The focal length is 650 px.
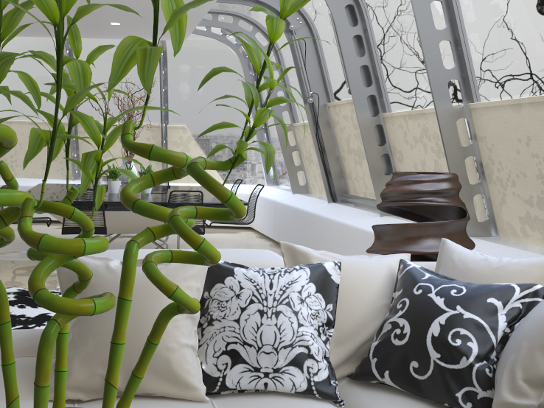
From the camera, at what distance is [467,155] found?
495 cm

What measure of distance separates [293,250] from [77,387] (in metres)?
1.00

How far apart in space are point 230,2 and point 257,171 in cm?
431

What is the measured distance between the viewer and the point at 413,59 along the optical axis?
560 centimetres

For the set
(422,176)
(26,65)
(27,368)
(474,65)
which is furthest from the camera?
(26,65)

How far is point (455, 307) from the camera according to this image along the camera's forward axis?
2339 mm

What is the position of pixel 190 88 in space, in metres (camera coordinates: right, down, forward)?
(-1.37, -1.93, 10.85)

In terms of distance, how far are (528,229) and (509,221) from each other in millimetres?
205

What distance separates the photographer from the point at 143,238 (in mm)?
973

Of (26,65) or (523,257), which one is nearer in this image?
(523,257)

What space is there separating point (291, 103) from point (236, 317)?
23.5 feet

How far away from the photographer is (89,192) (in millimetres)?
7932

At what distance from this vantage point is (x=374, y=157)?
21.0ft

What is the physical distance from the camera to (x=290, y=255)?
2.73m

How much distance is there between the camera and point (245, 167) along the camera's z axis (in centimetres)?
1136

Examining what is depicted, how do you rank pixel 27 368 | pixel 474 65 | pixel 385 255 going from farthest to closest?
pixel 474 65
pixel 385 255
pixel 27 368

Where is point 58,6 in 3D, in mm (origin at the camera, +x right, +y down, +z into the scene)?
(-223, -206, 668)

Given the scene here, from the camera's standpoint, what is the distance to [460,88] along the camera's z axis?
4.90 m

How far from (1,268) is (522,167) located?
5.26 metres

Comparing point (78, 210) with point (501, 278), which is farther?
point (501, 278)

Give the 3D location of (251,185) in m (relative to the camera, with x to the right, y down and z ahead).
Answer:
(-0.35, -0.31, 11.18)

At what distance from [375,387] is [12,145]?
1917 mm

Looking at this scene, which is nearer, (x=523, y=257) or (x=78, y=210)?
(x=78, y=210)
